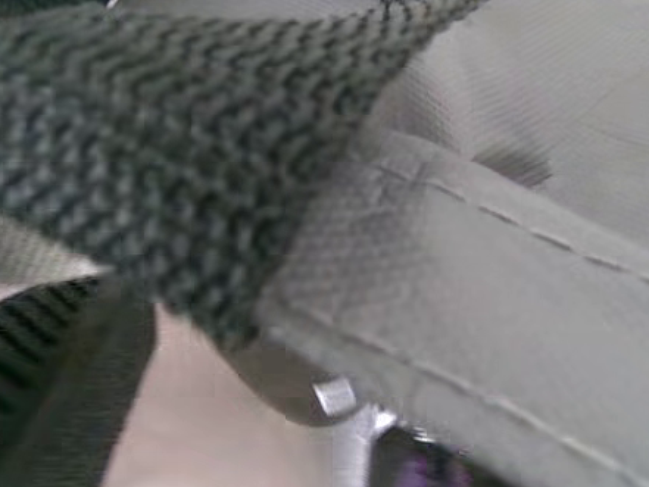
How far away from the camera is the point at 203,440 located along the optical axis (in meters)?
0.231

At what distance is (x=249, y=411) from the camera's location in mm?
242

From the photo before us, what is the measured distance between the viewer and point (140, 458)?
22.1 cm

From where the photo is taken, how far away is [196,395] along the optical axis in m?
0.242

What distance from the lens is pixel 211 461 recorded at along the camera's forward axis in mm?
227

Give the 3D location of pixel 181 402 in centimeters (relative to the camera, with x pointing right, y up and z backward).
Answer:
(-5.9, -6.5, -23.9)

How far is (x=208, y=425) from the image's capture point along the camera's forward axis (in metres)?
0.235

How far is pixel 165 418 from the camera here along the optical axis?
23.3 cm

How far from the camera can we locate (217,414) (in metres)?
0.239

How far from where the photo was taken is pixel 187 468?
22.3cm
